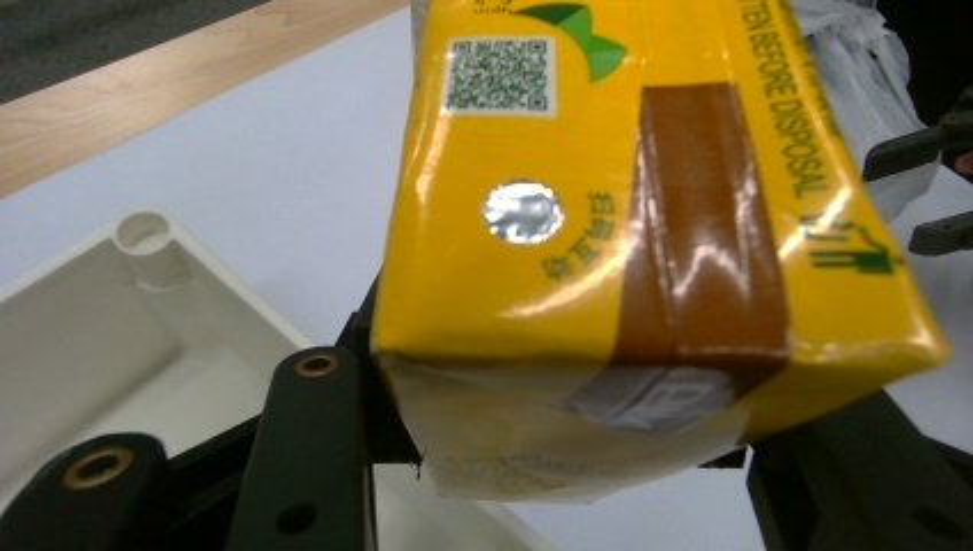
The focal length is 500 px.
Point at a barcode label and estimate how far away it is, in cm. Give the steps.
Location: (501, 65)
Edges: (448, 76), (554, 76)
Span in the image = 554 - 448 = 106 px
Actual span ≈ 1.2 cm
Distance from the camera = focal length * actual span / span in the image = 500 * 1.2 / 106 = 5.7 cm
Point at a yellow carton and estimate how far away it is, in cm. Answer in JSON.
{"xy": [650, 299], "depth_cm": 4.7}
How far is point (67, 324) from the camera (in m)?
0.173
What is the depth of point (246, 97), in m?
0.301
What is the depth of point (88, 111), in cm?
29.5
